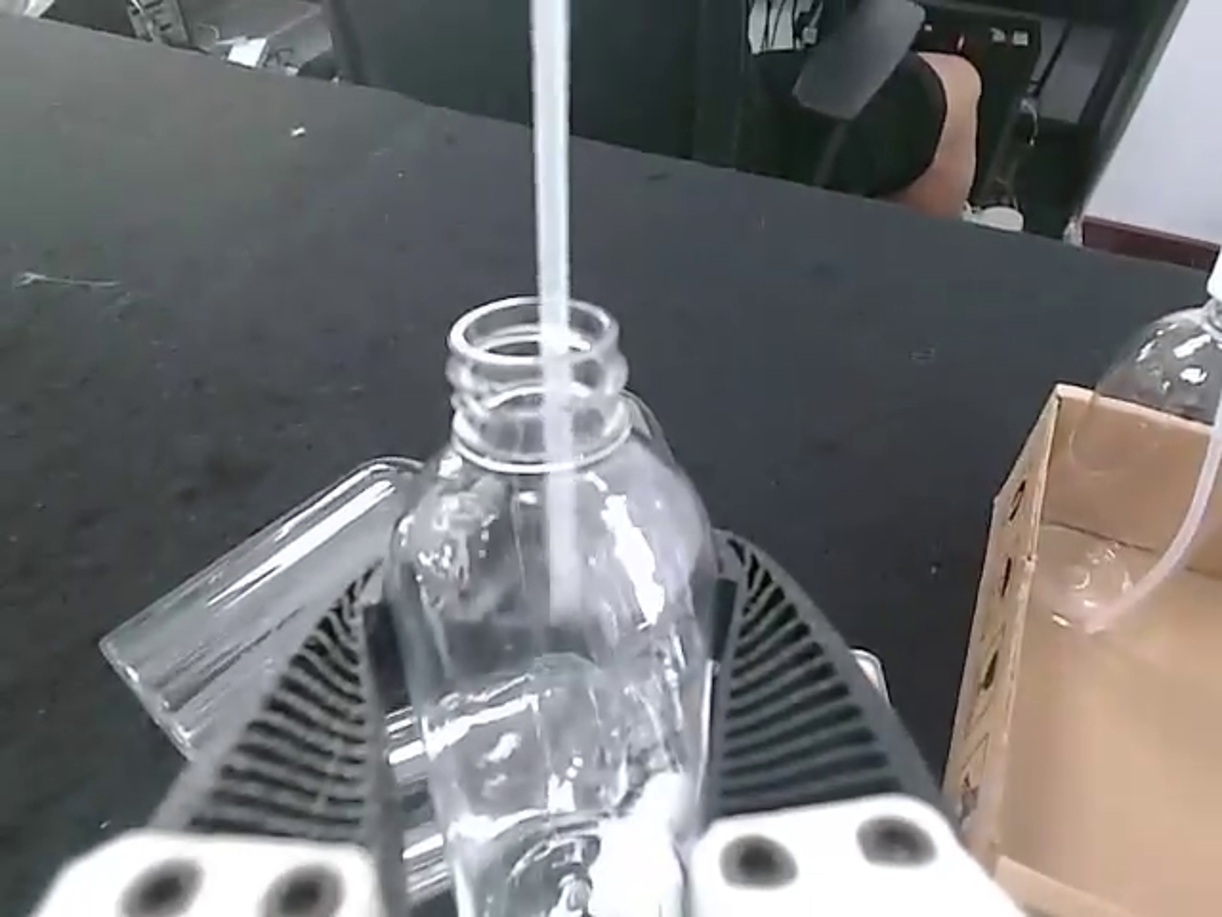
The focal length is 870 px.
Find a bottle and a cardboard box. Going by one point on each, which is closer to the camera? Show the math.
Bottle: at (562, 698), depth: about 11.8 cm
Cardboard box: at (1083, 768), depth: about 23.0 cm
Depths: 11.8 < 23.0
Answer: bottle
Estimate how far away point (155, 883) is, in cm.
7.5
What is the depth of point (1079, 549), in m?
0.28
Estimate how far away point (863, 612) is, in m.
0.28
